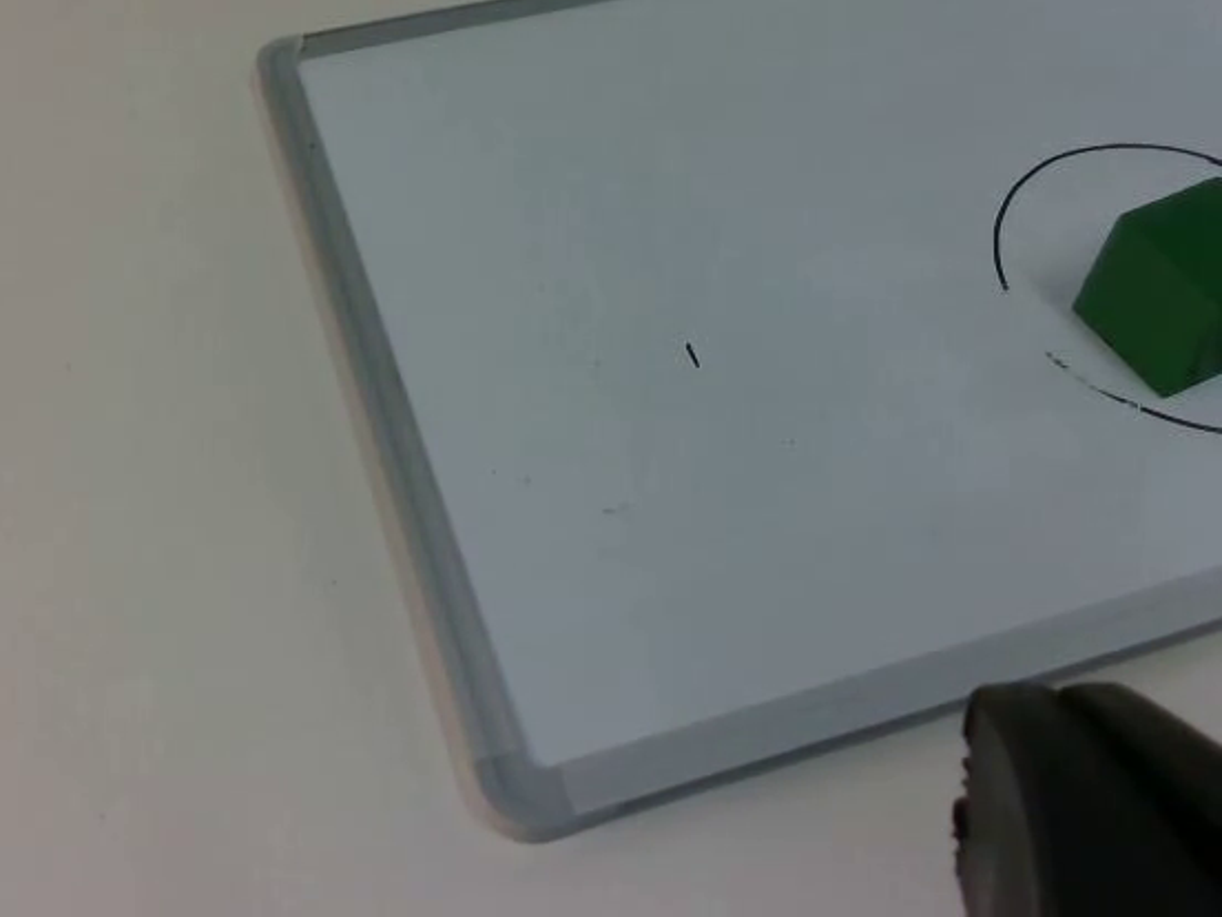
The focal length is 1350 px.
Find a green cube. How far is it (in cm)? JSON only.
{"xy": [1150, 297], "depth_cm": 48.1}
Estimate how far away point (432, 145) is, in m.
0.584
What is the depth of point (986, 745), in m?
0.112
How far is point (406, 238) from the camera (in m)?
0.547
